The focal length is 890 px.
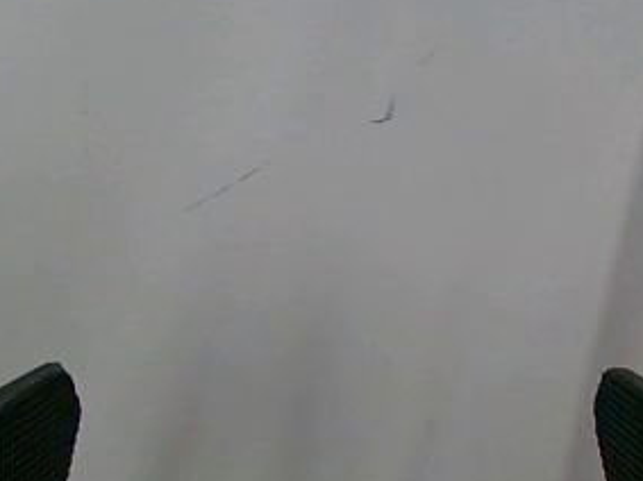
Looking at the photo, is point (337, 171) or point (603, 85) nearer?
point (337, 171)

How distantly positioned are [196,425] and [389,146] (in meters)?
0.123

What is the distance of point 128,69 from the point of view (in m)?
0.325

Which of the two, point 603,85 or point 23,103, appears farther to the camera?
point 603,85

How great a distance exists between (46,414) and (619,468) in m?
0.087

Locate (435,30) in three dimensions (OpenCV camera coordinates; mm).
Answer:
(44, -82, 350)

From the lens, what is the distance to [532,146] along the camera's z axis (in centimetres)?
34.0

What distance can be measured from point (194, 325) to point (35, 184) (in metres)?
0.073

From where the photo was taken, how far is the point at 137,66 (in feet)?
1.069

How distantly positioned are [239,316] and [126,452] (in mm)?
57

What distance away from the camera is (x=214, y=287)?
0.994ft

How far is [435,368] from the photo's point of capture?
0.305 meters

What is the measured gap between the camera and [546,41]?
35.7 centimetres

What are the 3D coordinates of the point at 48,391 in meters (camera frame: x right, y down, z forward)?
(-0.041, 0.023, 0.134)

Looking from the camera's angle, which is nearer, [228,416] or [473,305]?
[228,416]

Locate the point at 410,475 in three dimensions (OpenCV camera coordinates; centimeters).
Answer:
(2.9, 7.8, 29.2)

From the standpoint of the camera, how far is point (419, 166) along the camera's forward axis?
1.081 ft

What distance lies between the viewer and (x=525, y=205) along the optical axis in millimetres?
331

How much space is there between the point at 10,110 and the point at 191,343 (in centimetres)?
10.4

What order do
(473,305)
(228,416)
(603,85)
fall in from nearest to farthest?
(228,416) < (473,305) < (603,85)

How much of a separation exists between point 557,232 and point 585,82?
0.218 feet

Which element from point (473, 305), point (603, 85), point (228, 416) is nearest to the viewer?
point (228, 416)

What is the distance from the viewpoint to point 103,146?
0.314 metres
